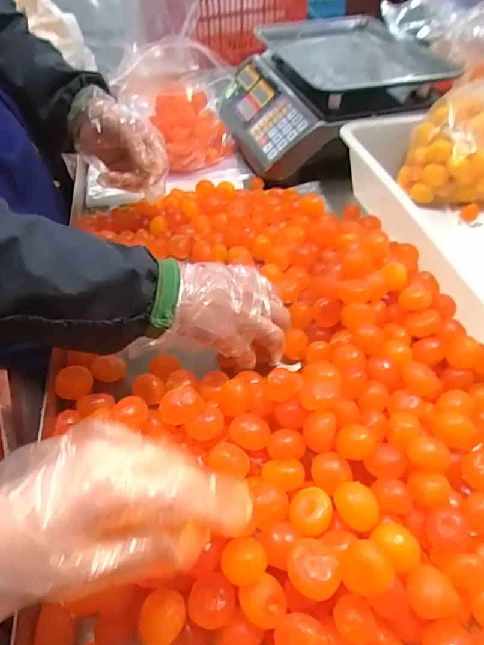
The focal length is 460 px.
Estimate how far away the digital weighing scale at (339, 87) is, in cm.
81.1
